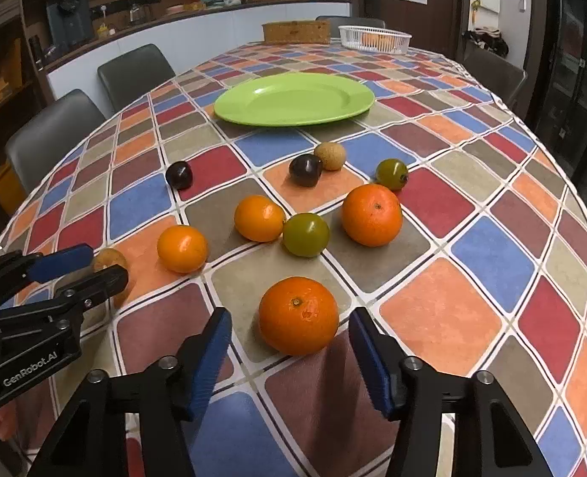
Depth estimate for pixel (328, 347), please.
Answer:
approx. 131 mm
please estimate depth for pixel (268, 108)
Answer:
approx. 324 mm
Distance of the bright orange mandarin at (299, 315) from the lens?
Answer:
approx. 112 mm
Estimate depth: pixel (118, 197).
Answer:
approx. 233 mm
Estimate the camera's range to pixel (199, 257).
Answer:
approx. 156 mm
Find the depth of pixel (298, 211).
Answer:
approx. 197 mm
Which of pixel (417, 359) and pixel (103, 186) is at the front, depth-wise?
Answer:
pixel (417, 359)
